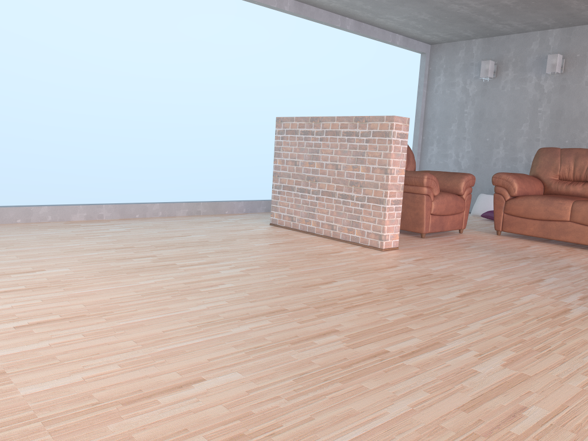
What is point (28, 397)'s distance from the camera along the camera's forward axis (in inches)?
57.3

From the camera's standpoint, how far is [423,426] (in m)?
1.43

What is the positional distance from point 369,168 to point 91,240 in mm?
2204

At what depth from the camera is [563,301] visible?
2851mm

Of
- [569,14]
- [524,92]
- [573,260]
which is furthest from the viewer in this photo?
[524,92]

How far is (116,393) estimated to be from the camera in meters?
1.51

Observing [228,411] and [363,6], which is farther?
[363,6]

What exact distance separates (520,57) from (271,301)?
5870mm

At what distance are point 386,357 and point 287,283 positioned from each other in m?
1.06

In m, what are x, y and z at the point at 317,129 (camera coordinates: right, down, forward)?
(0.21, -0.81, 4.51)

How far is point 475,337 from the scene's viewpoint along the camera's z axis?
2176mm

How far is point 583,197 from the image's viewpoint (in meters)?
5.23

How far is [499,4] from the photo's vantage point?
5579mm

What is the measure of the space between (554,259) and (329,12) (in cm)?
397

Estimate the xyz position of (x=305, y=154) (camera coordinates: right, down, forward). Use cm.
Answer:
(10, -60, 464)

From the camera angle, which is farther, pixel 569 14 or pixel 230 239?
pixel 569 14

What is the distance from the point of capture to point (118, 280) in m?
2.72

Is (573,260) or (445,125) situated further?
(445,125)

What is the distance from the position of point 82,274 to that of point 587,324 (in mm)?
2612

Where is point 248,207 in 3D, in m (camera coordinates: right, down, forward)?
(-0.53, -0.15, 5.88)

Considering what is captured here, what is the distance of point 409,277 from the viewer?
3200 mm

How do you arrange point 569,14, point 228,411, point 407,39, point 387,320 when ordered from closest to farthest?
point 228,411, point 387,320, point 569,14, point 407,39

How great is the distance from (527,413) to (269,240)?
2.85 meters
